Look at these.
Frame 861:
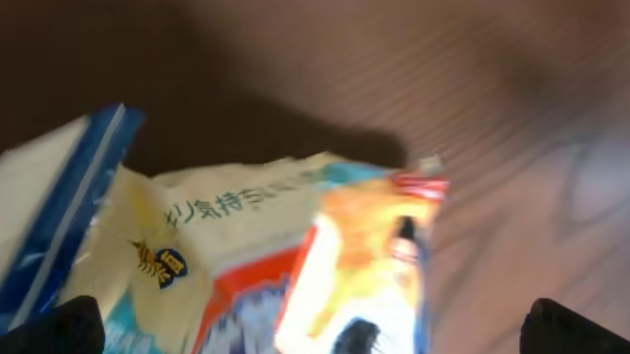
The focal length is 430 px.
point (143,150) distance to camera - 0.165 metres
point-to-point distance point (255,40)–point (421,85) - 0.087 metres
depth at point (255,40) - 0.181 metres
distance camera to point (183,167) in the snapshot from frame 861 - 0.171 metres
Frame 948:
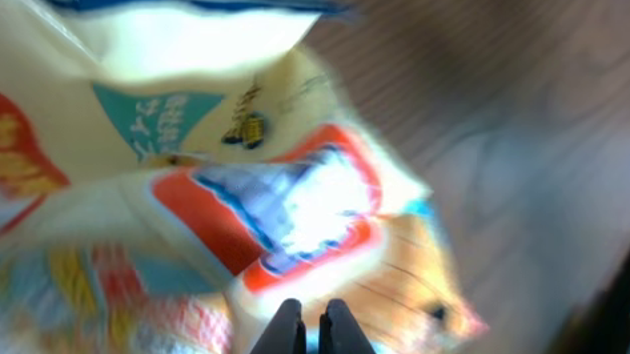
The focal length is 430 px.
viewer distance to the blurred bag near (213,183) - 0.129 metres
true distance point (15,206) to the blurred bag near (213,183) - 0.053 metres
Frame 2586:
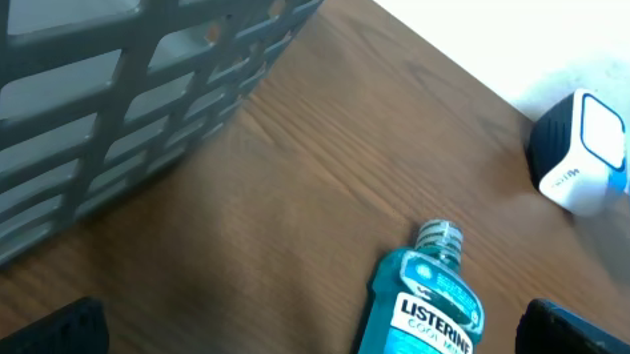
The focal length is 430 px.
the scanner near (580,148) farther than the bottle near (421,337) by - 0.219 metres
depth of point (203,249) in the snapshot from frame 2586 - 0.231 metres
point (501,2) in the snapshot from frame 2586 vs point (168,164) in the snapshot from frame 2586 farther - Point (501,2) in the snapshot from frame 2586
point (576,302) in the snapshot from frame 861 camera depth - 0.266 metres
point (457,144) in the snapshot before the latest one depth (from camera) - 0.231 metres
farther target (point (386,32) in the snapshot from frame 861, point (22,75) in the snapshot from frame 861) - Point (386,32) in the snapshot from frame 861
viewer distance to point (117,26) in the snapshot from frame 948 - 0.129 metres
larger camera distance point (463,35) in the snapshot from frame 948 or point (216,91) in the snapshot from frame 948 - Point (463,35) in the snapshot from frame 948
